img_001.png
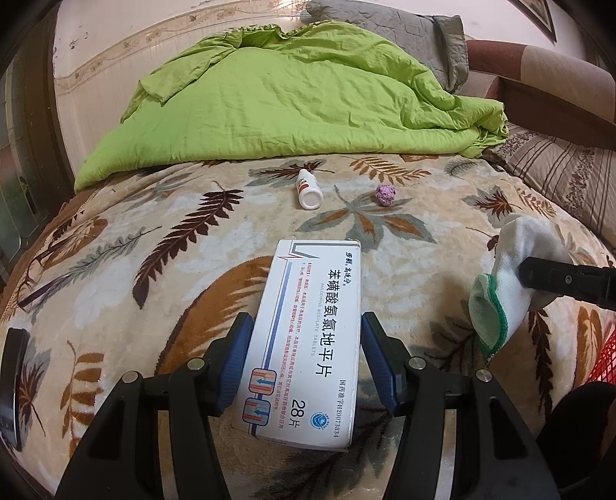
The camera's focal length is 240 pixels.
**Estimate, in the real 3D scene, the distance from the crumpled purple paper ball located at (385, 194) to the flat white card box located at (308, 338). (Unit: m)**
Roughly 0.245 m

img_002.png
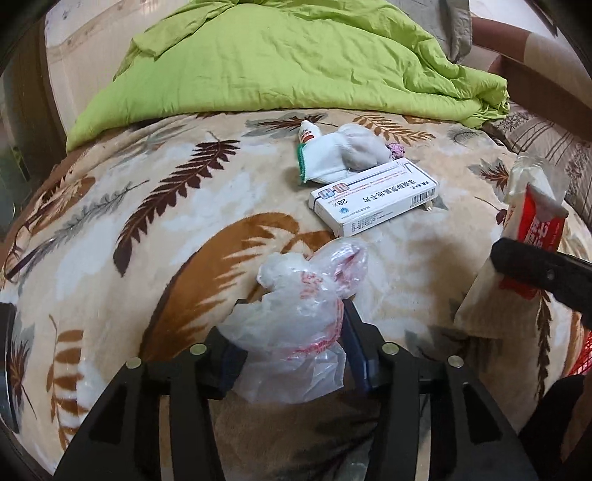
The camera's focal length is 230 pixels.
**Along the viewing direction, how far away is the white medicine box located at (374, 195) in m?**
Roughly 0.170 m

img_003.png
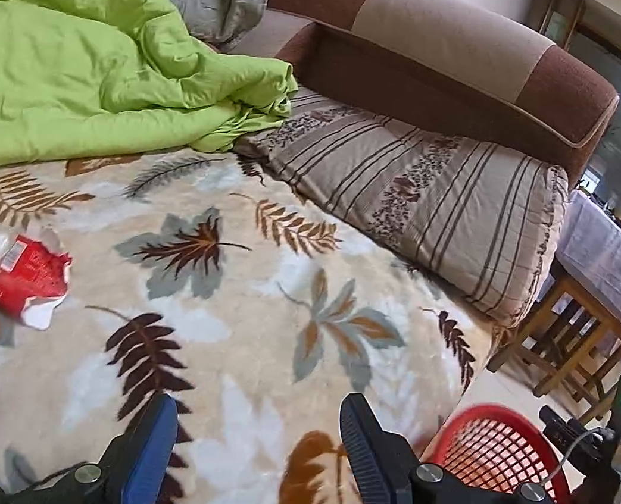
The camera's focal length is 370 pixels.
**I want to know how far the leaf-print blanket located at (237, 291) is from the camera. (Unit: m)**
Roughly 0.344 m

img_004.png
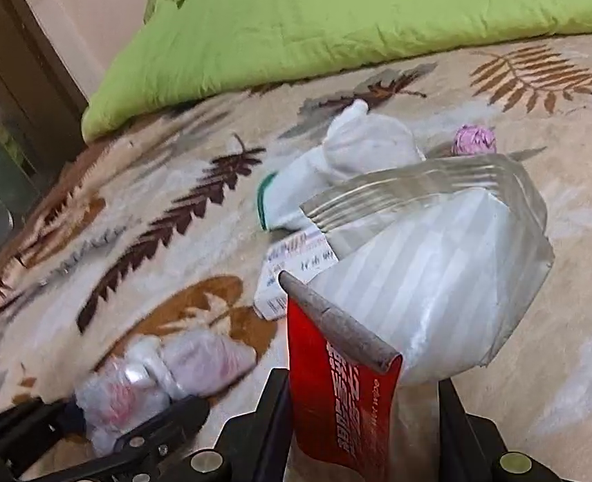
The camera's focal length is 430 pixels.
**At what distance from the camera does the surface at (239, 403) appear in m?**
Roughly 0.193 m

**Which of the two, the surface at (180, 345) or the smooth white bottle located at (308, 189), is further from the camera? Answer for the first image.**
The smooth white bottle located at (308, 189)

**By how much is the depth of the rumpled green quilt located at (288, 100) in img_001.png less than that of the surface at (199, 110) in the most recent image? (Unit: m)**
0.106 m

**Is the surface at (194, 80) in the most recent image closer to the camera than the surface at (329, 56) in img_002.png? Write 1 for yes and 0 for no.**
0

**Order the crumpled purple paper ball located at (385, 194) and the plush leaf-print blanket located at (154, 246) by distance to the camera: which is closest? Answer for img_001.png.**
The plush leaf-print blanket

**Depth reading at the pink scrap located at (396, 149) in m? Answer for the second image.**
Roughly 0.240 m

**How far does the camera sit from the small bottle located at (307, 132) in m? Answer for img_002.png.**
Roughly 0.245 m

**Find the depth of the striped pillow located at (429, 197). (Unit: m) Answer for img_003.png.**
Roughly 0.584 m

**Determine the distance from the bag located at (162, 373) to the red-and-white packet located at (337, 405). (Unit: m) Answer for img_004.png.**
Roughly 0.124 m

